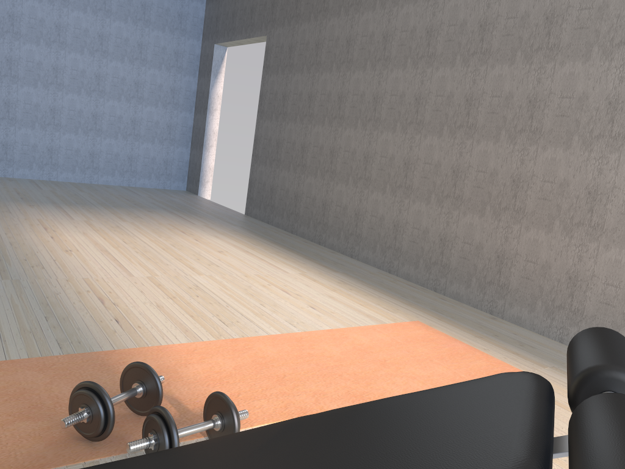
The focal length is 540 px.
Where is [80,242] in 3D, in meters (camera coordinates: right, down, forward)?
(-1.67, 0.06, 3.90)

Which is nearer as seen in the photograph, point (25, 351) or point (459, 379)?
point (25, 351)

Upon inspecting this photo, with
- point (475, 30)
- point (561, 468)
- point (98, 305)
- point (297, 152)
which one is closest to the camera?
point (561, 468)

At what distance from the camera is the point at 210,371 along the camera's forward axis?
213cm

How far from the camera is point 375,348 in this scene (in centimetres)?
265

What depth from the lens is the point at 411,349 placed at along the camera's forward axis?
2709 mm

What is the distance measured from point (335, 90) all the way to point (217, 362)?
3428 millimetres

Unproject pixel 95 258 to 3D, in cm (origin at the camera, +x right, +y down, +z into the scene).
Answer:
(-142, 16, 354)

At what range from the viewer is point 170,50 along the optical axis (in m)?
7.40

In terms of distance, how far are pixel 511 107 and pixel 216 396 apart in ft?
9.09

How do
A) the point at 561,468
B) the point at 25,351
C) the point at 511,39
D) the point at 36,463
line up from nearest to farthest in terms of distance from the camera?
the point at 36,463, the point at 561,468, the point at 25,351, the point at 511,39

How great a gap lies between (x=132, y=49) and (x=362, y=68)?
12.5ft

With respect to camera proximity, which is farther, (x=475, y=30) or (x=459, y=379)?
(x=475, y=30)

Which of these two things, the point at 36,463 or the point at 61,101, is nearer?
the point at 36,463

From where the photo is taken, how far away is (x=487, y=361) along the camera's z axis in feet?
8.82

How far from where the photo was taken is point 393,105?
4.39 m

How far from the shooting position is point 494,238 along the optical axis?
357 cm

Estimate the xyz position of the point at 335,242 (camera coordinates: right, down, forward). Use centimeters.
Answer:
(22, 7, 497)

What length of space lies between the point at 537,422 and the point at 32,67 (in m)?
7.33

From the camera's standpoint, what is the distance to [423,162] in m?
4.10

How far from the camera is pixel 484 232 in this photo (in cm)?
364

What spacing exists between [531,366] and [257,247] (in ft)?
8.34

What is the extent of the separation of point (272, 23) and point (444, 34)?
264 cm
